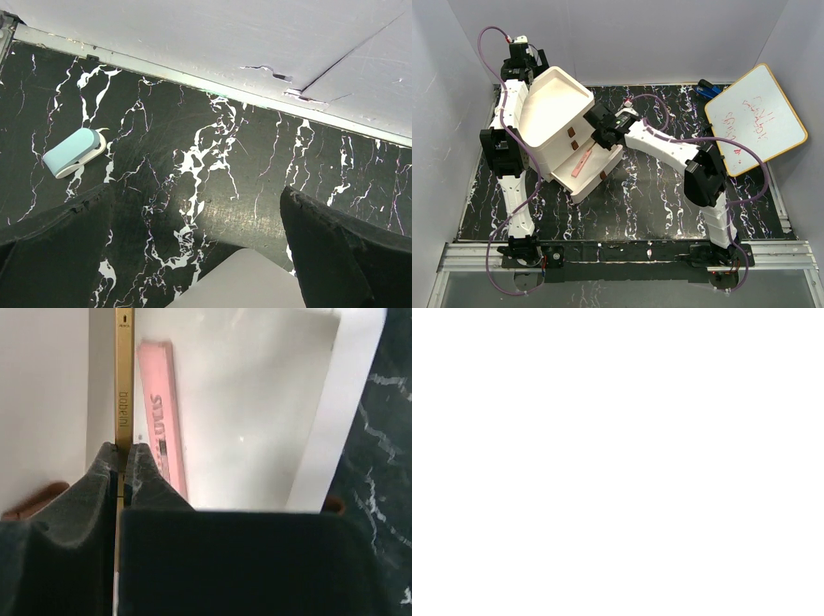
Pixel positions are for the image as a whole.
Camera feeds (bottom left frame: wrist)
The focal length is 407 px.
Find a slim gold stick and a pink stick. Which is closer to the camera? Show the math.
Slim gold stick: at (124, 317), depth ≈ 12.7 cm
Pink stick: at (162, 415), depth ≈ 27.2 cm
Compare the depths: 12.7 < 27.2
Closer to the camera: slim gold stick
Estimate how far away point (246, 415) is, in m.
0.26
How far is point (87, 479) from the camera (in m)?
0.11
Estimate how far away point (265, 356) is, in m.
0.24
